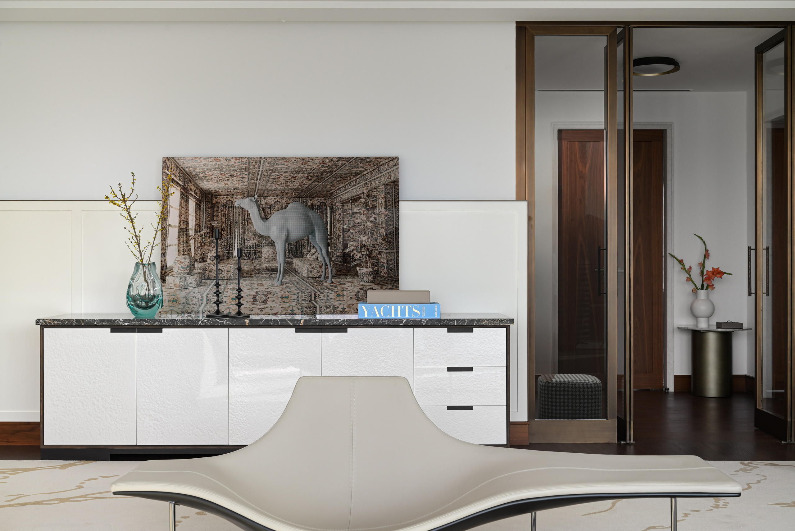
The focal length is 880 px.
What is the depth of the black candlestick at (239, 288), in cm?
469.0
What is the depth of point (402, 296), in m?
4.743
